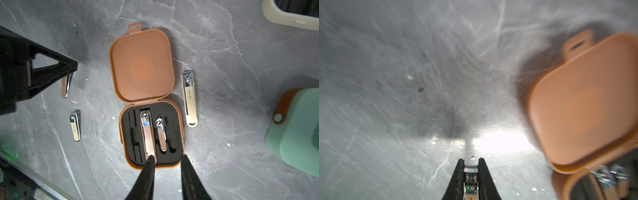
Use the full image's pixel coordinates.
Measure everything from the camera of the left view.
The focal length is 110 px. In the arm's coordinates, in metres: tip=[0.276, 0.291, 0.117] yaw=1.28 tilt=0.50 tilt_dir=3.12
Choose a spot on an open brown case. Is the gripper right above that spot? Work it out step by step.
Open brown case: at (141, 63)
Where the gripper would land: (170, 132)
Offset right in the image ≈ -0.048 m
Offset up in the image ≈ 0.107 m
Image right, in the arm's axes = (cos(yaw), sin(yaw)) = (cos(1.28), sin(1.28)) = (0.287, 0.958)
Image up, in the arm's axes = (-sin(yaw), cos(yaw)) = (-0.958, 0.287)
Move = offset right × image right + offset up × image up = -0.048 × (0.287, 0.958) + 0.107 × (-0.958, 0.287) = (-0.116, -0.015) m
Target = tip + move = (0.276, 0.291) + (-0.116, -0.015) = (0.160, 0.276) m
Length of the move = √((-0.116)² + (-0.015)²) = 0.117 m
Lined up (within 0.02 m)? 0.117 ≥ 0.02, so no
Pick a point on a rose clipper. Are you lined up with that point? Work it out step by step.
Rose clipper: at (65, 85)
Where the gripper would land: (170, 132)
Offset right in the image ≈ -0.213 m
Offset up in the image ≈ 0.077 m
Image right, in the arm's axes = (cos(yaw), sin(yaw)) = (cos(1.28), sin(1.28)) = (0.287, 0.958)
Image up, in the arm's axes = (-sin(yaw), cos(yaw)) = (-0.958, 0.287)
Move = offset right × image right + offset up × image up = -0.213 × (0.287, 0.958) + 0.077 × (-0.958, 0.287) = (-0.135, -0.182) m
Target = tip + move = (0.276, 0.291) + (-0.135, -0.182) = (0.141, 0.109) m
Length of the move = √((-0.135)² + (-0.182)²) = 0.227 m
Lined up (within 0.02 m)? 0.227 ≥ 0.02, so no
